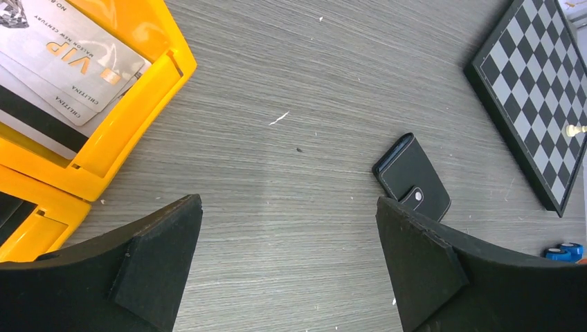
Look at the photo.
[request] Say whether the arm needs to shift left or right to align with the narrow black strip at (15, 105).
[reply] Left
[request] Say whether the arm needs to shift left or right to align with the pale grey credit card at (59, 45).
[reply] Left
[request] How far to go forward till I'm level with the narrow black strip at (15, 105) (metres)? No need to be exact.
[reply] 0.07 metres
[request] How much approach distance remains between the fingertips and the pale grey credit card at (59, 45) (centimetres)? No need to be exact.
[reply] 11 centimetres
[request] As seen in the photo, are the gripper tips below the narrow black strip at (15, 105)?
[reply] Yes
